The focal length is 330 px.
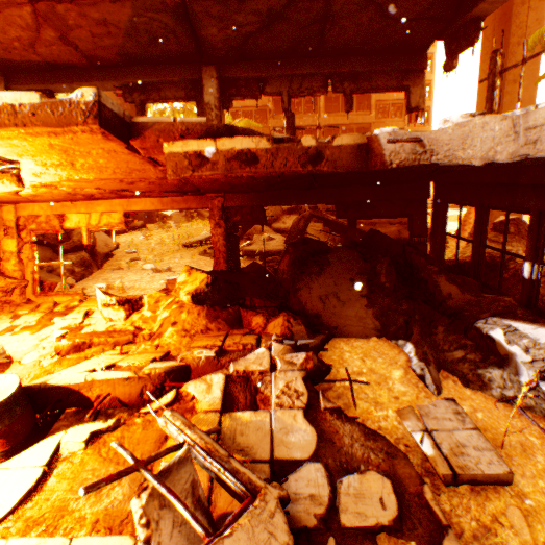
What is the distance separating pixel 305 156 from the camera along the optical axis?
3.26 m

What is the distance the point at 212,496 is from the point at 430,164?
3555 millimetres

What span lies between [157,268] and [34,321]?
4.05 meters

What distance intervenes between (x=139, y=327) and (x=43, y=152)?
357 centimetres

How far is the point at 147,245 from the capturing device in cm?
1539

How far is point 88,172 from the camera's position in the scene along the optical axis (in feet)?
15.8

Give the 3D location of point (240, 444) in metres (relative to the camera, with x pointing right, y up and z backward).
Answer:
(-0.34, -1.76, -3.55)

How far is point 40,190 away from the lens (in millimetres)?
6141

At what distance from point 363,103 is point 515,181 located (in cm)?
3390

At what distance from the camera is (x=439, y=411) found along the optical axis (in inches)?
158

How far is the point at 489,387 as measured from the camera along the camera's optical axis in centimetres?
440

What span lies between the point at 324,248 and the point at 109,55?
20.8ft

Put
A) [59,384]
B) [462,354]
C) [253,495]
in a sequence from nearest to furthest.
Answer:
[253,495] < [59,384] < [462,354]

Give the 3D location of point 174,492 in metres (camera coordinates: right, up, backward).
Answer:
(-0.70, -1.55, -2.46)

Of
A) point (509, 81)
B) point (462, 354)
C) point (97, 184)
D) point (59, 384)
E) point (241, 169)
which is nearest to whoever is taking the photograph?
point (241, 169)

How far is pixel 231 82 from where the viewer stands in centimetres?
766

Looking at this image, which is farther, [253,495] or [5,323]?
[5,323]

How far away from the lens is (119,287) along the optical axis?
28.1 feet

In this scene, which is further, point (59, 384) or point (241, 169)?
point (59, 384)

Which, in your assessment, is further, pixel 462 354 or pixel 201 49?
pixel 201 49

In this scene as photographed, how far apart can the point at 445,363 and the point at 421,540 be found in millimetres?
2419

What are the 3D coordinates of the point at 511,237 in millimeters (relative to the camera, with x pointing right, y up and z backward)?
(6804, 1045, -9527)

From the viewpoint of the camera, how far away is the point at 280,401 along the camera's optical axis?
3.94 m
